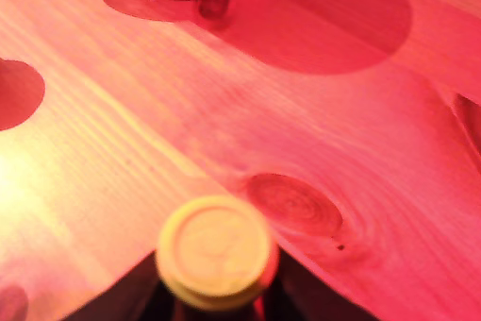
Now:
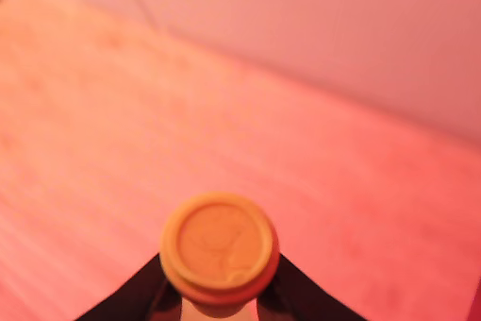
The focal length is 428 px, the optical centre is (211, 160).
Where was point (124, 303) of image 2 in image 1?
on the gripper
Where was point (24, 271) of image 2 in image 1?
out of view
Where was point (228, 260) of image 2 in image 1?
moved
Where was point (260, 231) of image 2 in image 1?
moved
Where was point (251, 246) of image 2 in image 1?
moved
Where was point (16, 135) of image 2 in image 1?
out of view
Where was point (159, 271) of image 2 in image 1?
on the gripper
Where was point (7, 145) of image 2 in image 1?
out of view
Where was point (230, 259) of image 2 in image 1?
moved
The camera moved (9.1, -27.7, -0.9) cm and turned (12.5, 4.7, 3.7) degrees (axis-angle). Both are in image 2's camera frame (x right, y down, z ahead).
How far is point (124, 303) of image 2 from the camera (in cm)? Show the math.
In image 1: it moves with the camera, so can't triangulate
Depth by eye ≈ 9.1 cm
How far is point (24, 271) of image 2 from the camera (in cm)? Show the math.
In image 1: out of view, so can't triangulate
Depth by eye ≈ 22.5 cm
